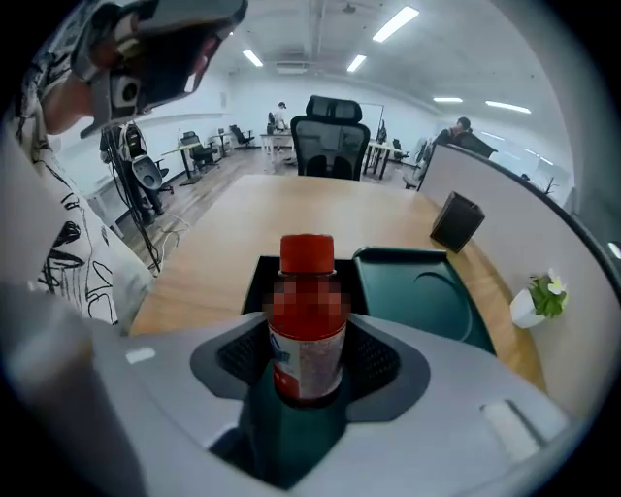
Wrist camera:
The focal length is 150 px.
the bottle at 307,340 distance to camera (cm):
7
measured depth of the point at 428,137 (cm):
422
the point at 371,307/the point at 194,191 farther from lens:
point at 194,191
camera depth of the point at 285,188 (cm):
43
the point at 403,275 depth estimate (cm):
14
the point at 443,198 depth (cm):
46
